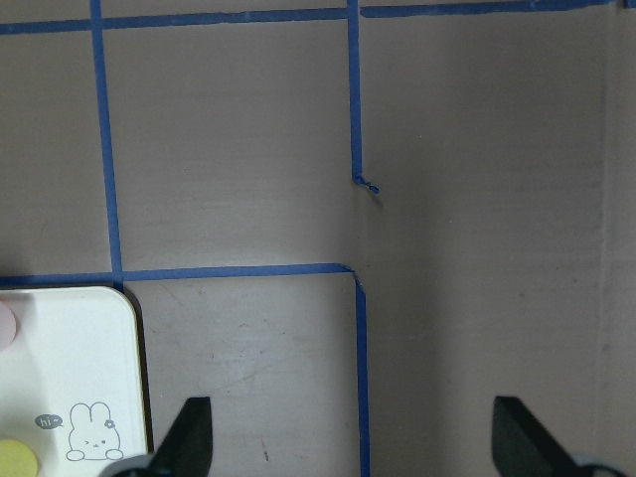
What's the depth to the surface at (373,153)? ~44.3 cm
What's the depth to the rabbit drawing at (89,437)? ~47.3 cm
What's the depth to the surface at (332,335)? ~46.2 cm
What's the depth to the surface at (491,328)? ~46.1 cm
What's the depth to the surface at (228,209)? ~45.0 cm
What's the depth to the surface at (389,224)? ~45.0 cm
